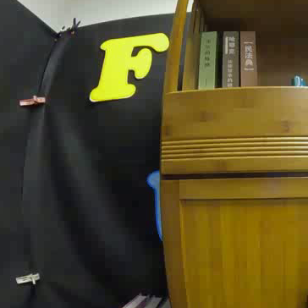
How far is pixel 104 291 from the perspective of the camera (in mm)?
890

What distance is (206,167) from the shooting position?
15.84 inches

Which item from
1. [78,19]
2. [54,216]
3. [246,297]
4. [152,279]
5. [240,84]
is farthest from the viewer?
[78,19]

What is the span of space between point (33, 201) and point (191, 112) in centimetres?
78.7

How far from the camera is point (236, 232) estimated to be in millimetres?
378

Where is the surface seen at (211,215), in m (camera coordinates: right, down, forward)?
(0.086, 0.106, 0.395)

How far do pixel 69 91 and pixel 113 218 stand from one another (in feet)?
1.896

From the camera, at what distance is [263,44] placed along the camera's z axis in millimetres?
778

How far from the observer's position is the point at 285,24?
689 mm

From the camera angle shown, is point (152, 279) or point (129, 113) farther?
point (129, 113)

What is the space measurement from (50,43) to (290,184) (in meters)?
1.187

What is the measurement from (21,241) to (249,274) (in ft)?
2.759

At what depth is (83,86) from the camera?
102.8 centimetres

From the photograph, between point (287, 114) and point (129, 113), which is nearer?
point (287, 114)

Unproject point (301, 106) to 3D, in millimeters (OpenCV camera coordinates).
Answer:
(214, -88, 359)

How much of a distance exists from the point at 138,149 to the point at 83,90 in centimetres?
37.1

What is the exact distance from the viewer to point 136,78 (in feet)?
3.217

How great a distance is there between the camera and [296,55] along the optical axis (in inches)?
28.86

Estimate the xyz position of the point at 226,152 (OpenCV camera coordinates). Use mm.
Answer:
(108, -4, 395)

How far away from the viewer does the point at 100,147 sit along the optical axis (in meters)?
0.961

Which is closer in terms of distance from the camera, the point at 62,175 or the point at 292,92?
the point at 292,92

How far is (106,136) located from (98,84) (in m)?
0.244

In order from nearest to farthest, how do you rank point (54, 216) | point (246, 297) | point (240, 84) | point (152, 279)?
point (246, 297) < point (240, 84) < point (152, 279) < point (54, 216)
